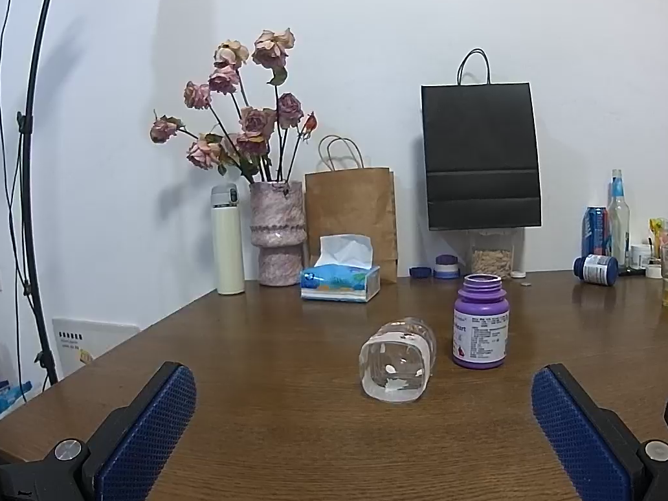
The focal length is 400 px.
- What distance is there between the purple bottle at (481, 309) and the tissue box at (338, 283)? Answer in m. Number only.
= 0.368
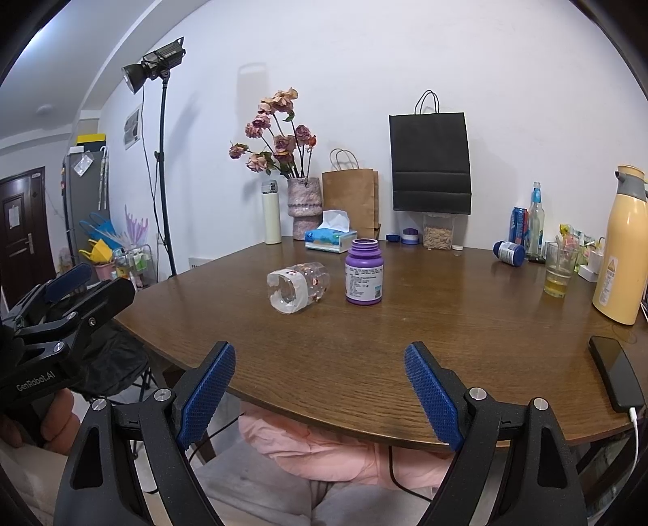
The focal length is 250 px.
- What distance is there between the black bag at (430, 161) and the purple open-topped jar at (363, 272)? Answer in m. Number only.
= 0.505
